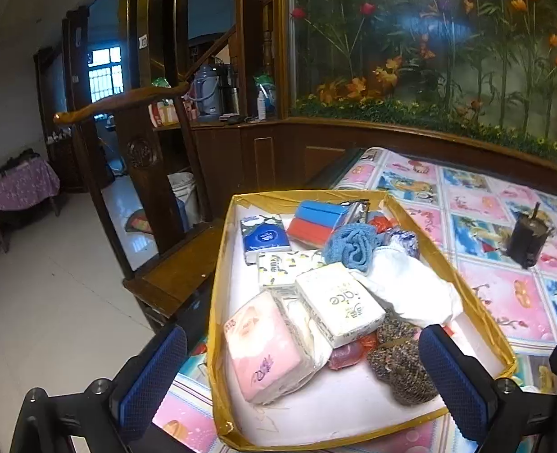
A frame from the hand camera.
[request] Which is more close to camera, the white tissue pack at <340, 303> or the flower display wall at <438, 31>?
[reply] white tissue pack
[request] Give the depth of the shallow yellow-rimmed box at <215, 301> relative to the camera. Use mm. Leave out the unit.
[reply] 220
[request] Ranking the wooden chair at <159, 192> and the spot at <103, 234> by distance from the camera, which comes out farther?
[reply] spot at <103, 234>
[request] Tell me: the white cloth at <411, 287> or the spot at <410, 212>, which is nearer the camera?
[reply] white cloth at <411, 287>
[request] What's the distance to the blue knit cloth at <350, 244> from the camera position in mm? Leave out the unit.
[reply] 236
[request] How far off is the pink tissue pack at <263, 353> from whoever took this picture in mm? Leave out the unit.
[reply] 177
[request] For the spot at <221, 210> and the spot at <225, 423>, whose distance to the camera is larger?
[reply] spot at <221, 210>
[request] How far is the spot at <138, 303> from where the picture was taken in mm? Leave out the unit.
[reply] 766
